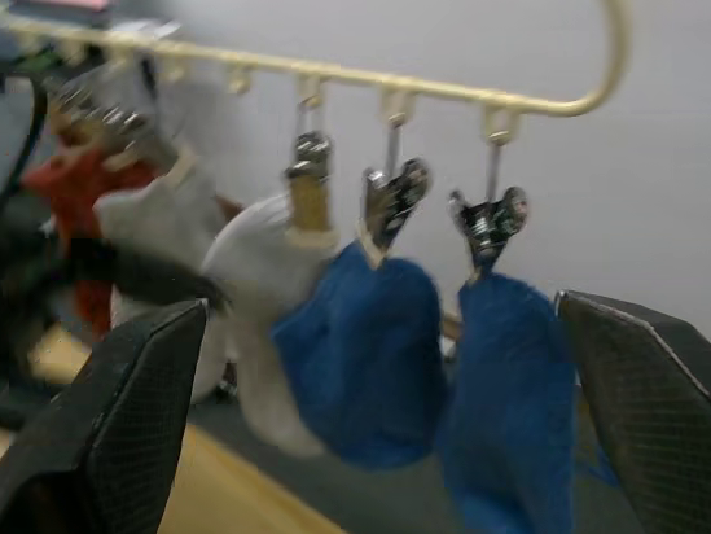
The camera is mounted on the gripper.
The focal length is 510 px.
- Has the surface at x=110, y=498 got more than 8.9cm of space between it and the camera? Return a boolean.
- False
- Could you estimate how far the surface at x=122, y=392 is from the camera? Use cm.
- 6.7cm.
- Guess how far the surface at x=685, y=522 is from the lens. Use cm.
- 6.9cm.
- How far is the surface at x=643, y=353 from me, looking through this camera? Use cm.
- 7.8cm.
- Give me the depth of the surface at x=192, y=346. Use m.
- 0.094m.
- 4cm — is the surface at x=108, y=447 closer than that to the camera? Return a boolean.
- False
